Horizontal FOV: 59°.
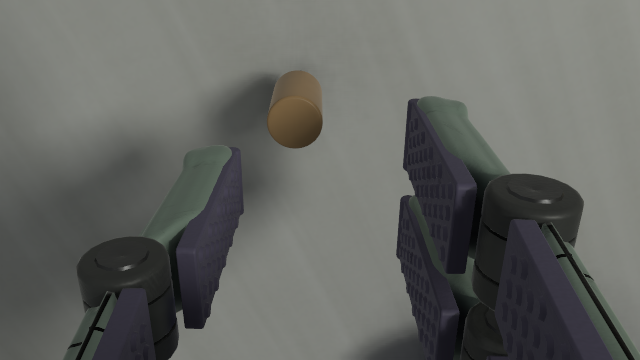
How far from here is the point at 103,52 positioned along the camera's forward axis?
8.65 inches

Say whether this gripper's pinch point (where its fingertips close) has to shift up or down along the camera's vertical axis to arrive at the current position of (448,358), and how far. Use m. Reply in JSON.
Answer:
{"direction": "down", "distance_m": 0.027}

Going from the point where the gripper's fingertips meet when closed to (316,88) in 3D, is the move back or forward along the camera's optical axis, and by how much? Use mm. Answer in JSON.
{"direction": "forward", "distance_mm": 57}

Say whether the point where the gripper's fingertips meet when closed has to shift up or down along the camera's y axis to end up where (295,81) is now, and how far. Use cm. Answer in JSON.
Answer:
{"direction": "up", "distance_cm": 3.9}

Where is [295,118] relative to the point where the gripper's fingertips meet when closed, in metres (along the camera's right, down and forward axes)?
(-0.008, -0.026, 0.042)

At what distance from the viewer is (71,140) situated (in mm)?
235

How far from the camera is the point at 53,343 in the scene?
11.09 inches

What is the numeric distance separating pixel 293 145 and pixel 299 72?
0.103 ft

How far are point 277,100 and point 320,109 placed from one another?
14 millimetres

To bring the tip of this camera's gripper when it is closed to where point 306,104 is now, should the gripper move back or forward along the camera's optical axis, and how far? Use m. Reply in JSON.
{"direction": "forward", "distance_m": 0.040}

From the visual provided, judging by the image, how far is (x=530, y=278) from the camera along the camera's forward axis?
7.4 cm

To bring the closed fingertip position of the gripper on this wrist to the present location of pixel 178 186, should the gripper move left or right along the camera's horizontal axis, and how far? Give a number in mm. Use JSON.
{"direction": "left", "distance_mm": 31}

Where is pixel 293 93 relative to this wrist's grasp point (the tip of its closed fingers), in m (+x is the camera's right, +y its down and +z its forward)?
(-0.008, -0.034, 0.042)

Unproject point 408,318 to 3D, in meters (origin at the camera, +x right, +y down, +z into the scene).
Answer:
(0.043, 0.067, 0.276)

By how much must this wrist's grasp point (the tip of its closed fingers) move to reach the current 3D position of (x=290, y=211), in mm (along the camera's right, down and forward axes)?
(-13, 6, 120)

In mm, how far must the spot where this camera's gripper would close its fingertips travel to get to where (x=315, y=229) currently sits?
125

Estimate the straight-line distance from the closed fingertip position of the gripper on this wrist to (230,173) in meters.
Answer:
0.023

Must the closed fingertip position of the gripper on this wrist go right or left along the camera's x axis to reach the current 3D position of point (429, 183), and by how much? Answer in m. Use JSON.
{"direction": "right", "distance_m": 0.022}

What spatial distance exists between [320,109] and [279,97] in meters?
0.013

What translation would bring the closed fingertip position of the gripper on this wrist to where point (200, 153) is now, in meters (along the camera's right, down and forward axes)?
(-0.029, -0.014, 0.005)
